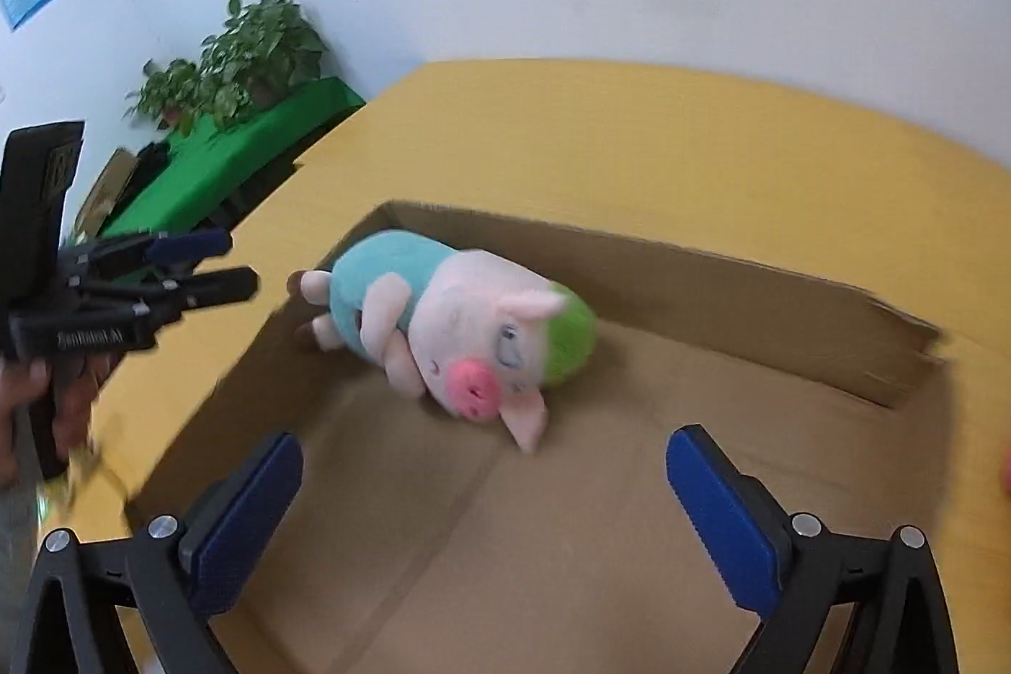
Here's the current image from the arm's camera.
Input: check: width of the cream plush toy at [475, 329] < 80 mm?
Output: no
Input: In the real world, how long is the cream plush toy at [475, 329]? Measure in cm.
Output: 16.9 cm
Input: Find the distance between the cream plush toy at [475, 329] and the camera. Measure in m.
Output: 0.245 m
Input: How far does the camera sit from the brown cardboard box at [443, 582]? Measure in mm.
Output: 228 mm
